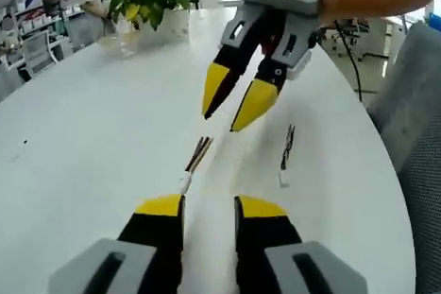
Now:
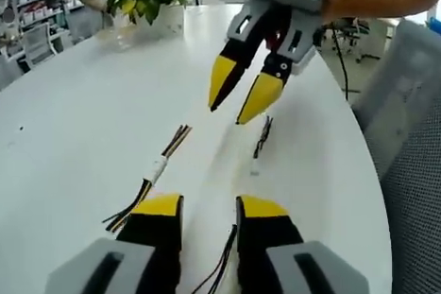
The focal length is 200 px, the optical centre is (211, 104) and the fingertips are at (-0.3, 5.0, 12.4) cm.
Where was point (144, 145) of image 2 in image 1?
[151, 154]
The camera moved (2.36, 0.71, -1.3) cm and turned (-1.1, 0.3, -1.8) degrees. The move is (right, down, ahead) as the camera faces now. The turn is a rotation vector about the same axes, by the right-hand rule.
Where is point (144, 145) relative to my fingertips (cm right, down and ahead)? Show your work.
Same point in image 1: (151, 154)
Lens distortion: too large to triangulate
Estimated depth ≈ 23.5 cm
Right of the camera ≈ -8.4 cm
Down from the camera ≈ 5.1 cm
Offset = (right, down, depth) − fingertips = (-8.4, 5.1, 23.5) − (-0.3, 5.0, 12.4) = (-8.1, 0.1, 11.1) cm
Between the fingers? no
